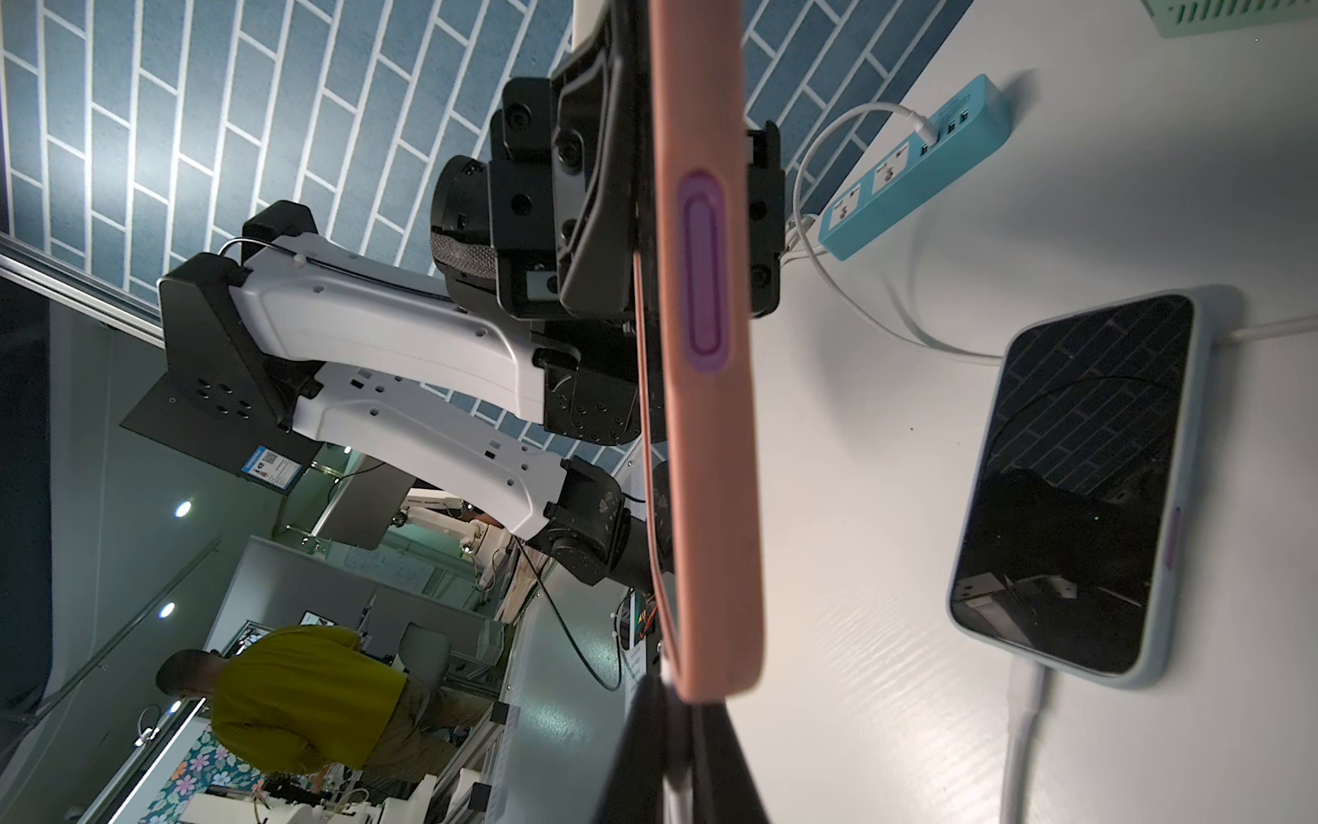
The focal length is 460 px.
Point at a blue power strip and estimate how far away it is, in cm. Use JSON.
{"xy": [972, 124], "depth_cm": 32.5}
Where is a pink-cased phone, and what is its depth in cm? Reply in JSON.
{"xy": [716, 665], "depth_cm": 5.7}
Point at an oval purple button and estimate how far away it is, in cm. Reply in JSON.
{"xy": [702, 242], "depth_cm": 5.4}
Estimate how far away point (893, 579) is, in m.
0.255
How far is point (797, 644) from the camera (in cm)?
29.1
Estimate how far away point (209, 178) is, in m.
0.546
